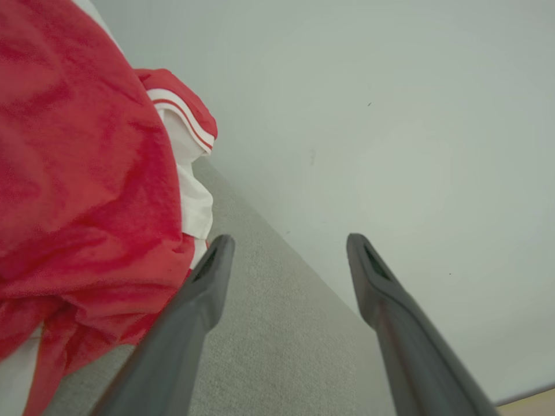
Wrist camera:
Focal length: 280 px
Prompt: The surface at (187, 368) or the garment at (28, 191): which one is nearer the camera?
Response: The surface at (187, 368)

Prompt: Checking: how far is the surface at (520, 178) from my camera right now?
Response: Approx. 70.2 centimetres

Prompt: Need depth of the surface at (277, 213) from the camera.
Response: Approx. 73.9 centimetres

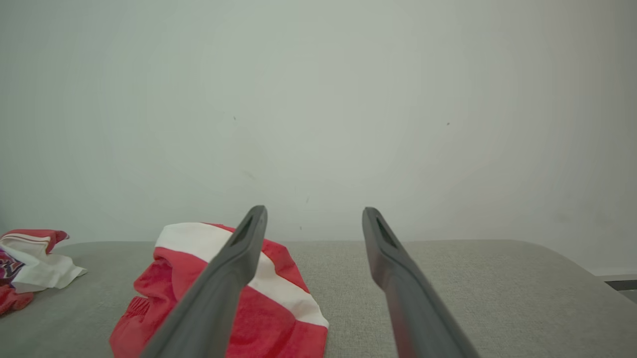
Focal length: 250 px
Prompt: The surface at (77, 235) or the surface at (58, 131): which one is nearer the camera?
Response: The surface at (58, 131)

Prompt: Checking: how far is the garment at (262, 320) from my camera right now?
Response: Approx. 22.2 centimetres

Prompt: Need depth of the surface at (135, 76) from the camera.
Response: Approx. 68.3 centimetres

